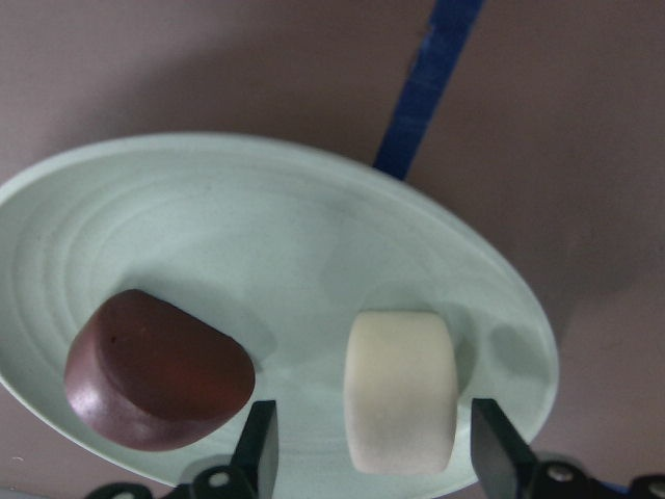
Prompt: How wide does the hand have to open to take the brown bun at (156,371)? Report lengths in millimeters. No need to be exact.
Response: Approximately 58 millimeters

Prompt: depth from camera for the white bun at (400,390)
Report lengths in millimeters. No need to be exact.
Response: Approximately 147 millimeters

